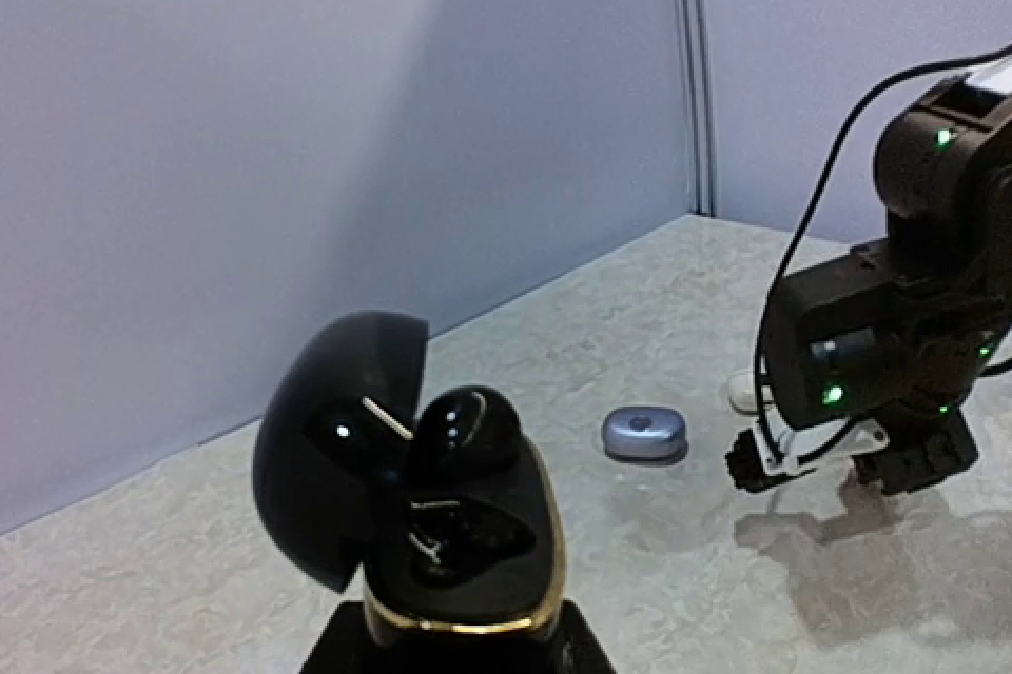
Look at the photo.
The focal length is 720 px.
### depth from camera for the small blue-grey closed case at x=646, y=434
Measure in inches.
Roughly 19.7 inches

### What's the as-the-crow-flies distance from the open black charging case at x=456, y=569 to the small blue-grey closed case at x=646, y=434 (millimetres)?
Roughly 459 millimetres

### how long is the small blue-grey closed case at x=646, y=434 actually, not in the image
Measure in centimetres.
Roughly 6.3 centimetres

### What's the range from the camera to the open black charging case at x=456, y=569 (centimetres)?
Roughly 7.1 centimetres

